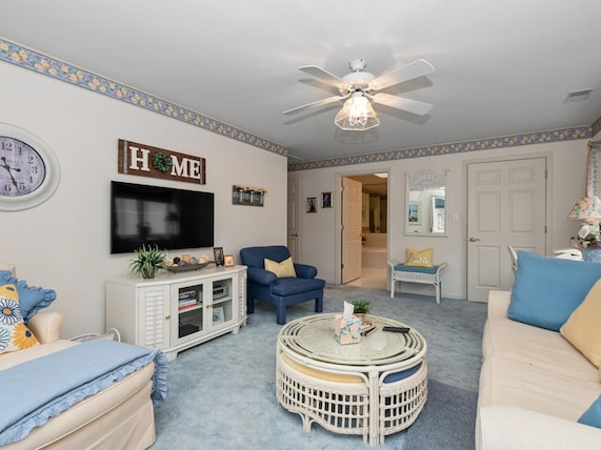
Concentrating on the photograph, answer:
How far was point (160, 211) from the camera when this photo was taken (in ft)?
10.4

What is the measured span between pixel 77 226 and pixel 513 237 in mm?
5199

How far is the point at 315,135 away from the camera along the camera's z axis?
4376 mm

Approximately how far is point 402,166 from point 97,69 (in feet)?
14.0

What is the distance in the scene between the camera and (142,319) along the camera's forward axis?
2555 mm

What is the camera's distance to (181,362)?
2.66 metres

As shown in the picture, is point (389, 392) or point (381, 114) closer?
point (389, 392)

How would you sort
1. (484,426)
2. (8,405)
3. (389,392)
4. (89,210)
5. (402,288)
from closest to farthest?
(484,426), (8,405), (389,392), (89,210), (402,288)

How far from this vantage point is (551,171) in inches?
166

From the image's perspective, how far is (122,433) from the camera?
4.92 feet

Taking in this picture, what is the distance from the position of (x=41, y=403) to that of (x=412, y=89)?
3.23 m

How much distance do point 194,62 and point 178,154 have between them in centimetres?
115

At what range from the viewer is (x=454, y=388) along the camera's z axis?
7.07ft

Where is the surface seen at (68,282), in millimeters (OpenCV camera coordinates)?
(-1845, 457, 2566)

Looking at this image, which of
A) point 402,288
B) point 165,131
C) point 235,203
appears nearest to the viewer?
point 165,131

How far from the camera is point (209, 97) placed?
3152mm

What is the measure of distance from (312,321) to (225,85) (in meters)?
2.17

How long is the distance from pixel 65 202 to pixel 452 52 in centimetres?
314

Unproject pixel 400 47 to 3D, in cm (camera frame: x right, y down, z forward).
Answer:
(70, -124, 222)

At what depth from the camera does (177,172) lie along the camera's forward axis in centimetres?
338

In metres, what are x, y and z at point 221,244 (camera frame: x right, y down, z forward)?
(-0.97, 0.24, 3.94)

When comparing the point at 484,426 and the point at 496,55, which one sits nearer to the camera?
the point at 484,426

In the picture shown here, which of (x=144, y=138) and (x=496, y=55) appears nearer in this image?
(x=496, y=55)
